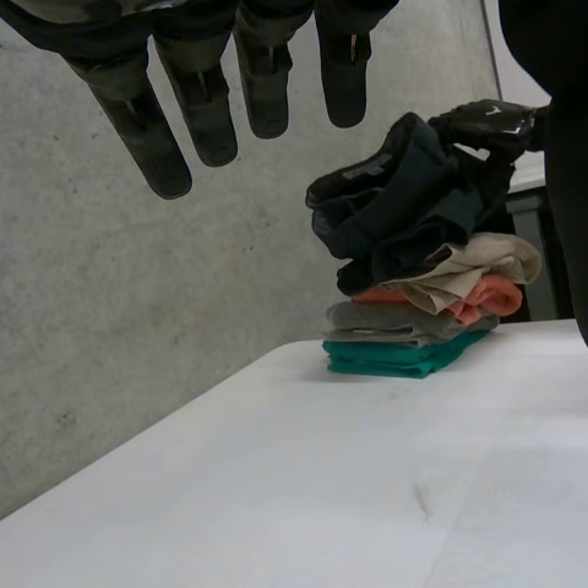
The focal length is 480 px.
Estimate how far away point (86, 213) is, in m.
0.70
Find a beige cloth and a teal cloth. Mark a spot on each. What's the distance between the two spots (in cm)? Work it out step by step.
Beige cloth: at (450, 275), depth ~ 60.6 cm
Teal cloth: at (352, 358), depth ~ 71.5 cm
Offset in the image plane ~ 17.2 cm
Depth offset = 71.5 - 60.6 = 10.9 cm
Distance = sqrt(offset in the image plane**2 + depth offset**2) = sqrt(17.2**2 + 10.9**2) = 20.4 cm
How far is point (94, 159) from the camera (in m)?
0.72
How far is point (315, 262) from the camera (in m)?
1.13
